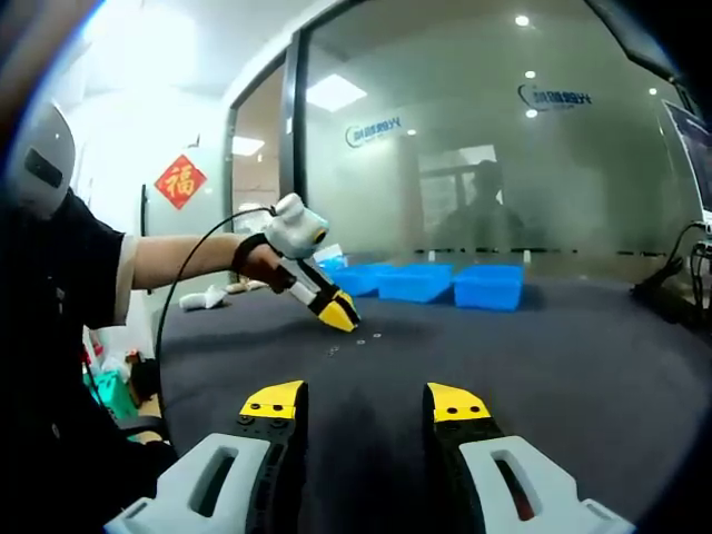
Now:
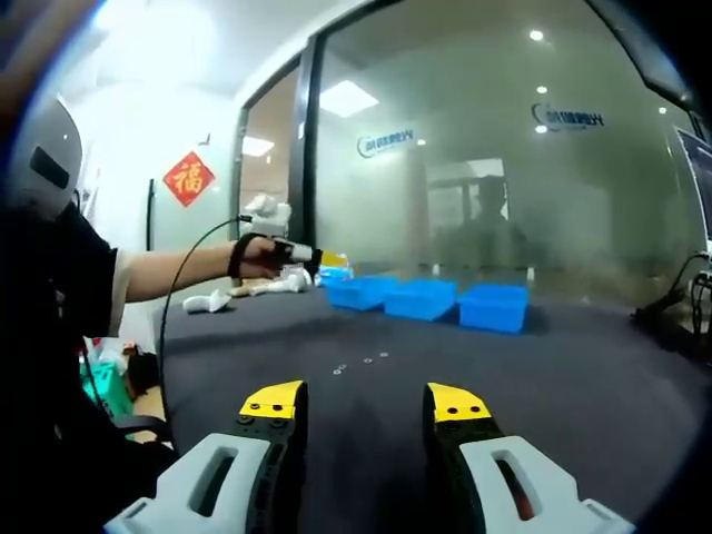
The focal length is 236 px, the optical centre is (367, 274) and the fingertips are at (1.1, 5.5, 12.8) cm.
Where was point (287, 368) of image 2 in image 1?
[285, 363]
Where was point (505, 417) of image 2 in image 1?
[504, 404]
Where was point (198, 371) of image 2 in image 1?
[196, 369]
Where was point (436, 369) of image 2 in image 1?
[433, 354]
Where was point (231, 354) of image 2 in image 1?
[229, 351]
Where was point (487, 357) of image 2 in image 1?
[484, 336]
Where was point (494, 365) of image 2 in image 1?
[491, 343]
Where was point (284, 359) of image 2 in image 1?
[282, 354]
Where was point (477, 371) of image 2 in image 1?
[475, 353]
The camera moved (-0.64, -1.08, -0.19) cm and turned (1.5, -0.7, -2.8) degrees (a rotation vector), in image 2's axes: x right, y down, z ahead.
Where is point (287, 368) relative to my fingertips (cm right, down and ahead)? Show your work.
Match in image 1: (285, 363)
Lens distortion: small
Corrected for the turn = (285, 363) rotated by (-1.5, 0.7, 2.8) degrees = (283, 366)
Shift in x = 283 - 287 = -4 px, too small to triangulate
Depth ~ 25.9 cm
Right of the camera ~ -9.7 cm
Down from the camera ~ 11.5 cm
Offset = (right, down, depth) - fingertips = (-9.7, 11.5, 25.9) - (1.1, 5.5, 12.8) = (-10.8, 6.0, 13.1) cm
Is that point where the fingertips would close? no
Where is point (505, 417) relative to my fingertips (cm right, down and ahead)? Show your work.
Match in image 1: (504, 404)
Lens distortion: too large to triangulate
Depth ~ 14.7 cm
Right of the camera ~ 11.7 cm
Down from the camera ~ 12.2 cm
Offset = (right, down, depth) - fingertips = (11.7, 12.2, 14.7) - (1.1, 5.5, 12.8) = (10.6, 6.7, 1.9) cm
Is that point where the fingertips would close? no
